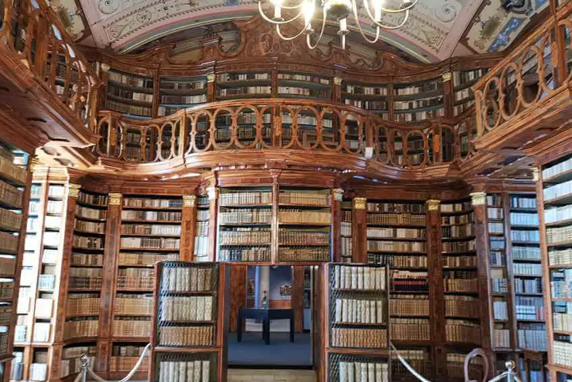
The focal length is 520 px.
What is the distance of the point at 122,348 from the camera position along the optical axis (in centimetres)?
761

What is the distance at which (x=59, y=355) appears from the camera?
6856mm

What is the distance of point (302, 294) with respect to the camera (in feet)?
40.8

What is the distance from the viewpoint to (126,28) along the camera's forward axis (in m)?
8.61

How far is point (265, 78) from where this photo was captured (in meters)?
8.77

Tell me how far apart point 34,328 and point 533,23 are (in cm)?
835

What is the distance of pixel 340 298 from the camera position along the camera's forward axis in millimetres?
6670

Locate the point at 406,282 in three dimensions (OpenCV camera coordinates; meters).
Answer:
(1.83, 1.39, 7.94)

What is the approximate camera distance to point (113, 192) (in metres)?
7.85

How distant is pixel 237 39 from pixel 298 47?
46.0 inches

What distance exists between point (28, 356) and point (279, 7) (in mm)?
5588

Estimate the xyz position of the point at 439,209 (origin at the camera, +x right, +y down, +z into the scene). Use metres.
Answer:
(2.38, 0.29, 8.10)

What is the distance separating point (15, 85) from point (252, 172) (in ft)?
11.6

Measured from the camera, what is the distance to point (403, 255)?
8.08 meters

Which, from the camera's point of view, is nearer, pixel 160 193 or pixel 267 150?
pixel 267 150

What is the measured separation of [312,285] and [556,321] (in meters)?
4.13

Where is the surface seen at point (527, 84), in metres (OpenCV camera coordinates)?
(3.47, -1.53, 7.52)

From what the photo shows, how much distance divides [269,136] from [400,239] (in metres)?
2.61

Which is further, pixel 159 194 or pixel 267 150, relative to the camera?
pixel 159 194

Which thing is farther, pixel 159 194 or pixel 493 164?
pixel 159 194

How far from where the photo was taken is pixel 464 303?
7.71 meters
